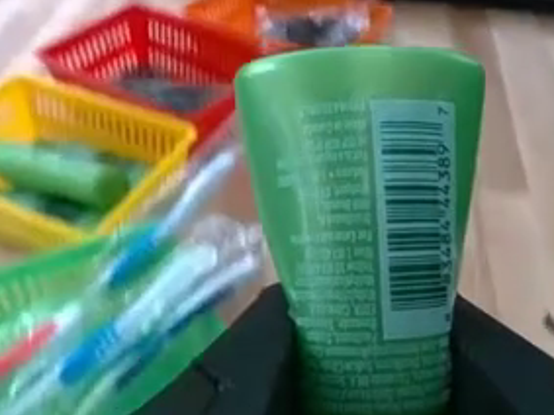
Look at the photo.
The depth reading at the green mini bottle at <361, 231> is 8.1 centimeters.
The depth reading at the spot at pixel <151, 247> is 33.4 centimeters.
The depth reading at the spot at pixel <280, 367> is 7.7 centimeters.
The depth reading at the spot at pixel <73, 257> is 34.8 centimeters.
